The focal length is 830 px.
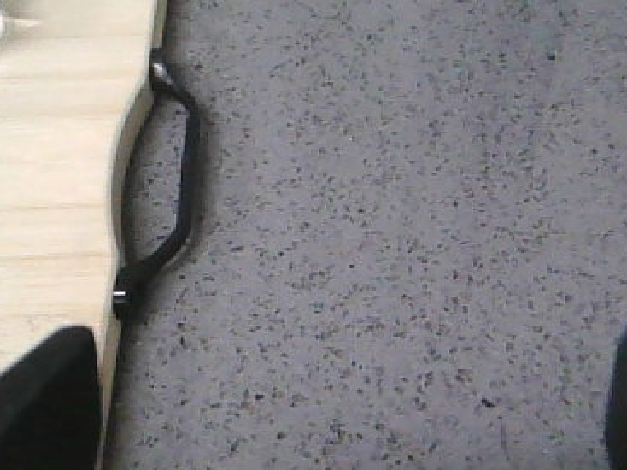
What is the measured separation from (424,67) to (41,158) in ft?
0.506

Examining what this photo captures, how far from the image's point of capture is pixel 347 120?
0.332 metres

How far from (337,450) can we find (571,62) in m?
0.186

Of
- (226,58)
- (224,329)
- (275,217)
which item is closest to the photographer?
(224,329)

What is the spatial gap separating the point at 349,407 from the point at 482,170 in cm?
10.5

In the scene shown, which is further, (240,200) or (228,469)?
(240,200)

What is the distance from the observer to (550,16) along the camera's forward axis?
1.163ft

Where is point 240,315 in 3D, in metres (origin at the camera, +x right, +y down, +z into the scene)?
(-0.025, 0.027, 0.293)

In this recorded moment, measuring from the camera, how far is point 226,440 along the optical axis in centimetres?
27.2

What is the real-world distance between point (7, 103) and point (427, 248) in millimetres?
168

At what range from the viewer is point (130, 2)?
347mm

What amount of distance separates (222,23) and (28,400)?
29.0 cm

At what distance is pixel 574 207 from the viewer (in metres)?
0.306

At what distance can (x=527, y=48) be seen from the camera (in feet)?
1.136

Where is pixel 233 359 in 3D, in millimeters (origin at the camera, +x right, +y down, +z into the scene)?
(-26, 41, 285)

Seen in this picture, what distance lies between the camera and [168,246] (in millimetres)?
295

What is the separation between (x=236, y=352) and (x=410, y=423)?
6.2 centimetres

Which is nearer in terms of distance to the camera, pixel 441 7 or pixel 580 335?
pixel 580 335

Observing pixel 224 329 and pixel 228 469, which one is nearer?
pixel 228 469

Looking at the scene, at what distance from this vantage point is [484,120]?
328 mm

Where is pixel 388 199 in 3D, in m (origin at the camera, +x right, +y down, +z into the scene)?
(0.028, -0.013, 0.313)

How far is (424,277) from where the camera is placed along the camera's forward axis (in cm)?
29.6

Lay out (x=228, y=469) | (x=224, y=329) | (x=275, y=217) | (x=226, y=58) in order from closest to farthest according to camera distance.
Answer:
(x=228, y=469) → (x=224, y=329) → (x=275, y=217) → (x=226, y=58)
